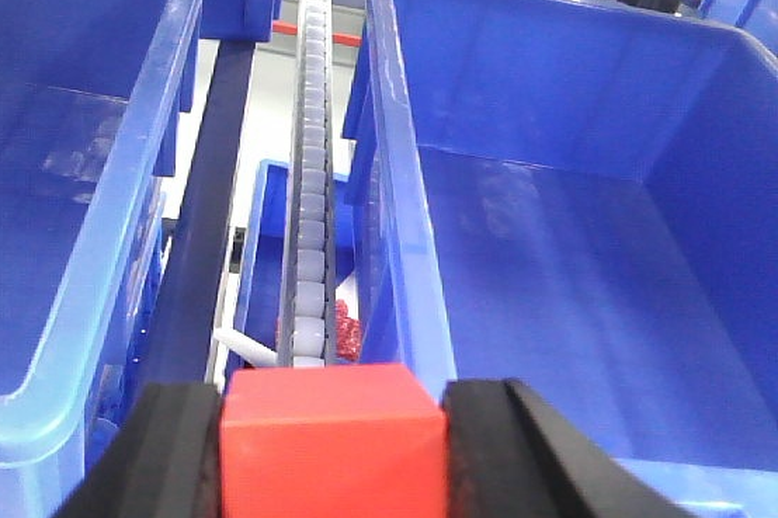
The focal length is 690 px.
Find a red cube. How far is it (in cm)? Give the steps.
Position in the image: (333, 451)
Opposite edges: (223, 486), (445, 481)
Apparent span = sqrt((445 - 223)^2 + (486 - 481)^2) = 222 px
Real span: about 3.2 cm
Depth = focal length * real span / apparent span = 690 * 3.2 / 222 = 9.9 cm
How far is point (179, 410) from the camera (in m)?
0.099
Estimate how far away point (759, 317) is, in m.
0.550
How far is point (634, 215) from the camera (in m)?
0.677
